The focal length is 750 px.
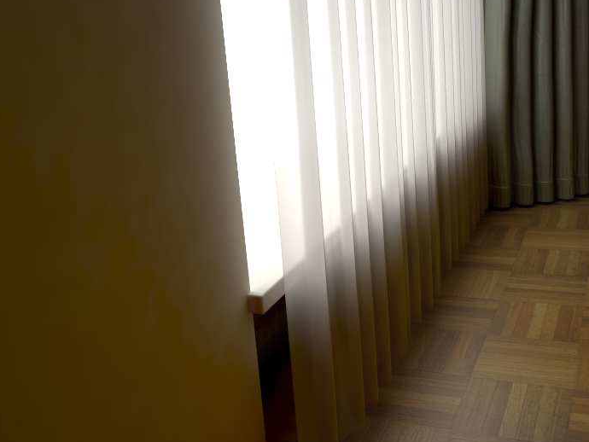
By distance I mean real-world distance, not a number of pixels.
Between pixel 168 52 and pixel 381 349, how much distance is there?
105 centimetres

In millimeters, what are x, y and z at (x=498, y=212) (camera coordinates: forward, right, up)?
(3398, 922, 41)

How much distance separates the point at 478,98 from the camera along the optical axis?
308cm

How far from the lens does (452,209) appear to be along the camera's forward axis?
8.86 ft

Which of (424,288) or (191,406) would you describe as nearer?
(191,406)

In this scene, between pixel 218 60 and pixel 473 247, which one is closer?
pixel 218 60

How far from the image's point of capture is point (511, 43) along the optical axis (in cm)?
324

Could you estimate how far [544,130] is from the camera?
333cm

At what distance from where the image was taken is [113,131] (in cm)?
105

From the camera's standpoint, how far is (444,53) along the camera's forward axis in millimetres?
2456

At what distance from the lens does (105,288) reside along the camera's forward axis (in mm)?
1055

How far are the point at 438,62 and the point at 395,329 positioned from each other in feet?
3.05

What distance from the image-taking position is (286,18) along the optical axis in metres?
1.35

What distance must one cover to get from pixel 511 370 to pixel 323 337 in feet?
2.48

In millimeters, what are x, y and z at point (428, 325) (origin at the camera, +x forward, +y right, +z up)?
(2350, 415, -323)

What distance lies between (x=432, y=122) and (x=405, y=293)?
536 mm

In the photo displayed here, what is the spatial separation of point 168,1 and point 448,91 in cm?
160

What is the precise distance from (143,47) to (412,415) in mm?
1186

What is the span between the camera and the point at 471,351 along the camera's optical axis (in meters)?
2.16

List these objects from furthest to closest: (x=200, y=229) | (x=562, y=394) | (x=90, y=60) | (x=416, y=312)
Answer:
(x=416, y=312) → (x=562, y=394) → (x=200, y=229) → (x=90, y=60)

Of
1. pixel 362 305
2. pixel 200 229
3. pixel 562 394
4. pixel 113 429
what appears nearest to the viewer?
pixel 113 429

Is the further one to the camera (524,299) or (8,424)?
(524,299)

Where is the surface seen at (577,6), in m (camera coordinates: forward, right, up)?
(3.25, 1.24, 0.94)
